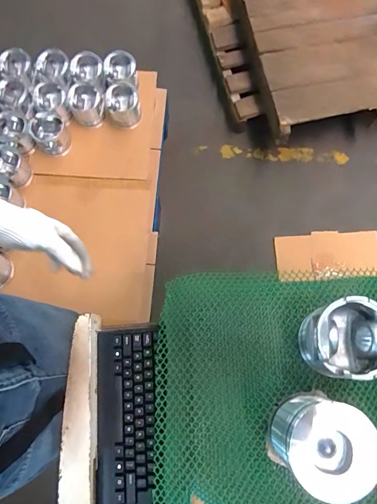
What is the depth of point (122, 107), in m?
1.139
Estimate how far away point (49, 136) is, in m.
1.114
